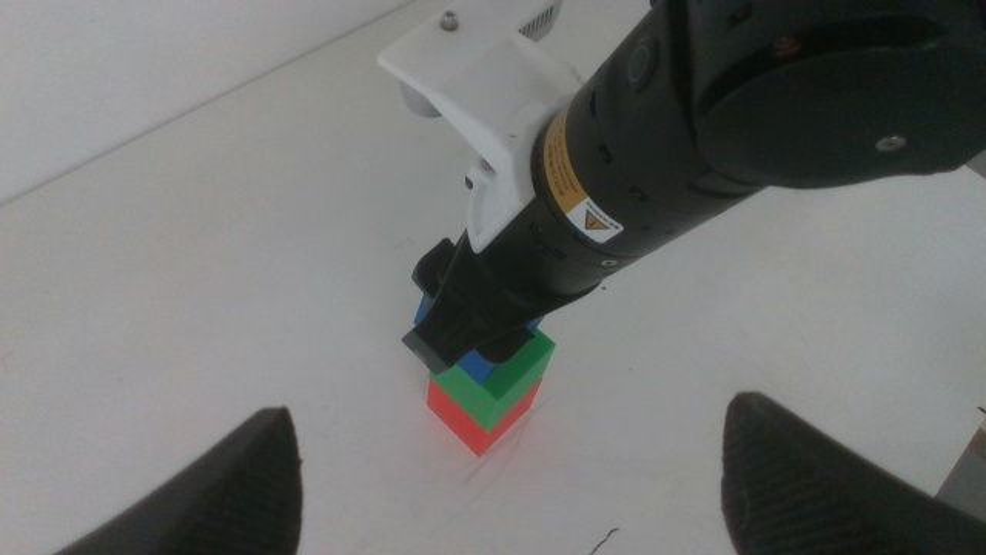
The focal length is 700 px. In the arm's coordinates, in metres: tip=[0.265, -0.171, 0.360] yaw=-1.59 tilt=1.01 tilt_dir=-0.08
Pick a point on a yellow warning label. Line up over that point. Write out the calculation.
Yellow warning label: at (581, 204)
Going straight down, the gripper lands: below the picture
Offset right in the picture ≈ 0.027 m
Offset up in the picture ≈ 0.097 m
Picture right, in the arm's axes = (cos(yaw), sin(yaw)) = (cos(-1.59), sin(-1.59)) = (-0.019, -1.000)
Picture up, in the arm's axes = (-sin(yaw), cos(yaw)) = (1.000, -0.019)
Move = offset right × picture right + offset up × picture up = 0.027 × (-0.019, -1.000) + 0.097 × (1.000, -0.019) = (0.096, -0.029) m
Goal = tip + move = (0.265, -0.171) + (0.096, -0.029) = (0.361, -0.200) m
Distance to move = √(0.096² + (-0.029)²) = 0.100 m
Already lined up (within 0.02 m)? 0.100 ≥ 0.02, so no
